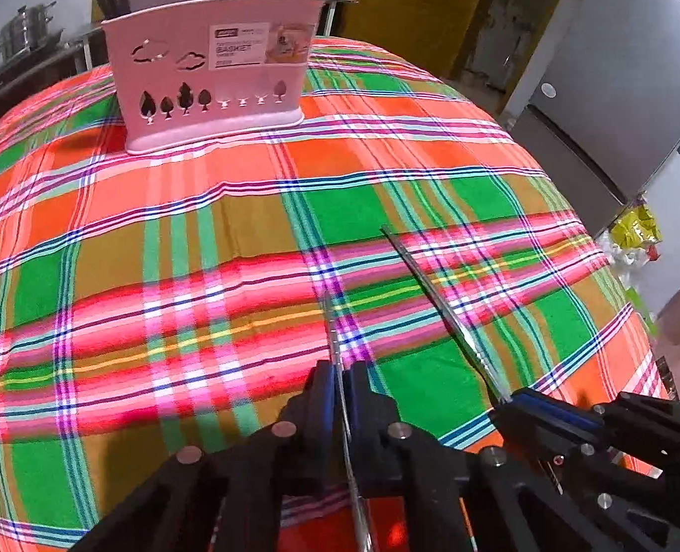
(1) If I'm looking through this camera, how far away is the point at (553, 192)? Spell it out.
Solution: twenty-five centimetres
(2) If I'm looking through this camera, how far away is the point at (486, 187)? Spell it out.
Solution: twenty-two centimetres
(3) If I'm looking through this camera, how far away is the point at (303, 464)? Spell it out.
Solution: seven centimetres
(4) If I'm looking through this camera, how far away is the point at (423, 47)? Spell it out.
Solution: one hundred forty-two centimetres
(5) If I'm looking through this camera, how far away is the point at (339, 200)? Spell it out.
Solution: eighteen centimetres
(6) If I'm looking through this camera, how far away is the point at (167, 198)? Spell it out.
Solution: sixteen centimetres
